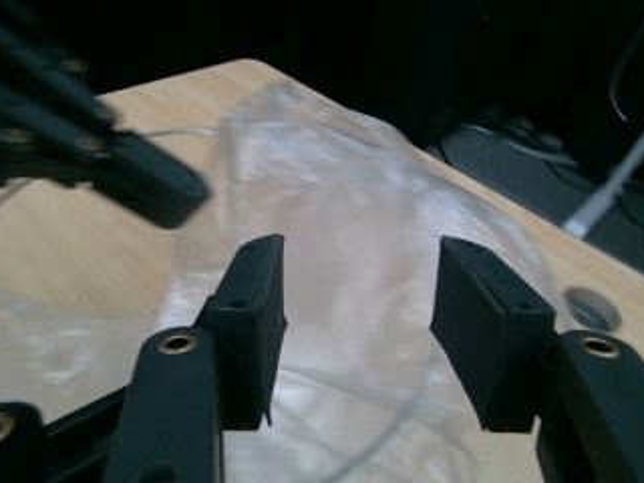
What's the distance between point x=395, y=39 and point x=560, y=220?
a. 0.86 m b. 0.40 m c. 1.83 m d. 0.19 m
a.
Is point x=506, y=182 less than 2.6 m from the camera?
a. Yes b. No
a.
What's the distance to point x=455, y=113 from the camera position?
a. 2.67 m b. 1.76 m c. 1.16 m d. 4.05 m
b.
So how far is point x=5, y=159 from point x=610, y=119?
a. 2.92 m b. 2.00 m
b.
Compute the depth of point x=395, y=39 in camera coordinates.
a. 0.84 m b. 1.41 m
b.
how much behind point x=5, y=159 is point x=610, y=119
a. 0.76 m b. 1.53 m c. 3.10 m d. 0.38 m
b.
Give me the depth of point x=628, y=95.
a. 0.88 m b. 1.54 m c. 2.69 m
b.
